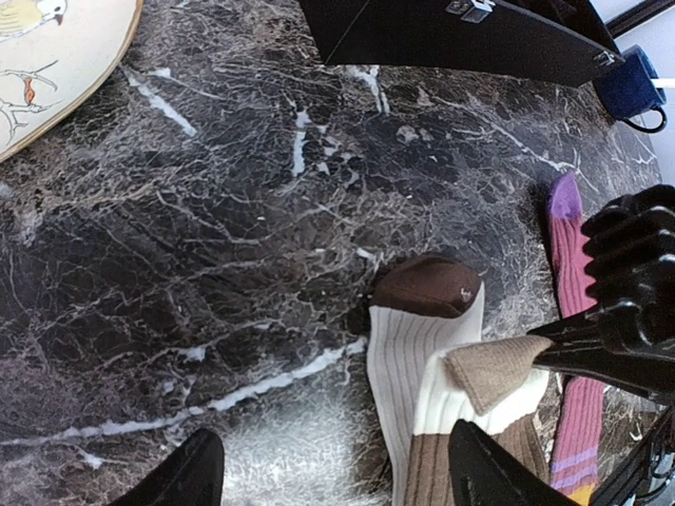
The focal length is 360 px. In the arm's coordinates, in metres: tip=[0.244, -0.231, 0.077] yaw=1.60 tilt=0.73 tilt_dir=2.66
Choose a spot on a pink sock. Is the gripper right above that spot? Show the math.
Pink sock: at (575, 452)
Going straight down, the gripper lands at: (272, 398)
Offset right in the image: about 0.250 m
Offset up in the image: about -0.090 m
Image right, in the arm's axes = (cos(yaw), sin(yaw)) = (cos(1.60), sin(1.60)) = (-0.029, 1.000)
Image up, in the arm's axes = (-sin(yaw), cos(yaw)) = (-1.000, -0.029)
Move = offset right * image right + offset up * image up = 0.250 * (-0.029, 1.000) + (-0.090) * (-1.000, -0.029) = (0.083, 0.253) m
Goal = tip + move = (0.244, -0.231) + (0.083, 0.253) = (0.327, 0.022) m
Length of the move = sqrt(0.083^2 + 0.253^2) = 0.266 m
Lined up (within 0.02 m)? 0.266 >= 0.02, so no
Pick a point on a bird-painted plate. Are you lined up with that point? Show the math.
Bird-painted plate: at (61, 46)
Going straight down, the gripper lands at: (272, 398)
Offset right in the image: about -0.121 m
Offset up in the image: about 0.163 m
Image right, in the arm's axes = (cos(yaw), sin(yaw)) = (cos(1.60), sin(1.60)) = (-0.029, 1.000)
Image up, in the arm's axes = (-sin(yaw), cos(yaw)) = (-1.000, -0.029)
Move = offset right * image right + offset up * image up = -0.121 * (-0.029, 1.000) + 0.163 * (-1.000, -0.029) = (-0.159, -0.126) m
Goal = tip + move = (0.244, -0.231) + (-0.159, -0.126) = (0.085, -0.357) m
Length of the move = sqrt((-0.159)^2 + (-0.126)^2) = 0.203 m
Lined up (within 0.02 m)? 0.203 >= 0.02, so no
